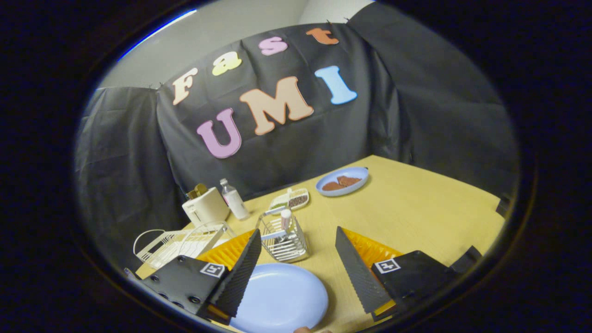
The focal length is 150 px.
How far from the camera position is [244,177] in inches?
35.71

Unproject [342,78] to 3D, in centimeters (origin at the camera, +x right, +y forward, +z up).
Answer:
(24.7, 68.2, 61.1)

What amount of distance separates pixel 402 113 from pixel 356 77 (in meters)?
0.347

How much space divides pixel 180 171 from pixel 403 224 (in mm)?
1261

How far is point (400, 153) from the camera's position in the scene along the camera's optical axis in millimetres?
728

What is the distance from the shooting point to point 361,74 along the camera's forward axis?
0.629 meters

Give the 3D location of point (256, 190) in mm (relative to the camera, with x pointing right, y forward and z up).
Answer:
(-274, 930, -135)

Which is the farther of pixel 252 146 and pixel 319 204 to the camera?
pixel 252 146

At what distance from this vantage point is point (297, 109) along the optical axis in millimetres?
775

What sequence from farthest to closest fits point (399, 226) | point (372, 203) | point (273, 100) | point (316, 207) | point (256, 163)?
point (256, 163) → point (273, 100) → point (316, 207) → point (372, 203) → point (399, 226)

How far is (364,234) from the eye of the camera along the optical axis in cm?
27.0

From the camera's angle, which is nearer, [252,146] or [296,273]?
[296,273]

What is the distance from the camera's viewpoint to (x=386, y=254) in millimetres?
83

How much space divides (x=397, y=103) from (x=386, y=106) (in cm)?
7.2

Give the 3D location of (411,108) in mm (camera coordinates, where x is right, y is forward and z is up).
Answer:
(625, 599, 409)

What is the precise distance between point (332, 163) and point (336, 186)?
1.093 ft

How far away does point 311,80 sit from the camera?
721 mm

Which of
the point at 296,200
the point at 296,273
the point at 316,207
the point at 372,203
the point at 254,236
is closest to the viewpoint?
the point at 254,236

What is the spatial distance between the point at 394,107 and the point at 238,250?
0.940 m

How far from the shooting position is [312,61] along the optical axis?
0.675 m

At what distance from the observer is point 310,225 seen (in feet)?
1.213

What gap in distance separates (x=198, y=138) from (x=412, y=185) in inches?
46.14

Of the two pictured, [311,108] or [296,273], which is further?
[311,108]
